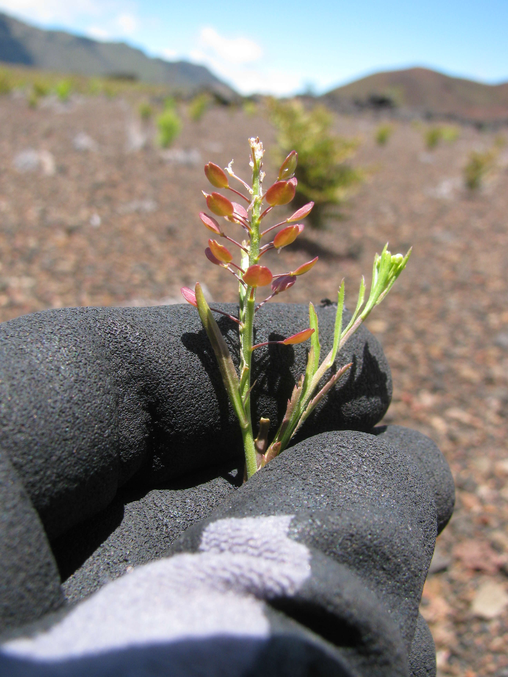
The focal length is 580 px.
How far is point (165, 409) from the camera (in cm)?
10.3
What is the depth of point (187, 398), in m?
0.103
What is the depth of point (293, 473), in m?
0.096
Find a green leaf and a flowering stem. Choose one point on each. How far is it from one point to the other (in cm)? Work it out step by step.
Green leaf: at (222, 357), depth ~ 10.1 cm
Flowering stem: at (250, 312), depth ~ 10.0 cm
Offset across the image ~ 0.9 cm
Depth offset = 10.1 - 10.0 = 0.1 cm
Total distance = sqrt(offset across the image**2 + depth offset**2) = sqrt(0.9**2 + 0.1**2) = 0.9 cm
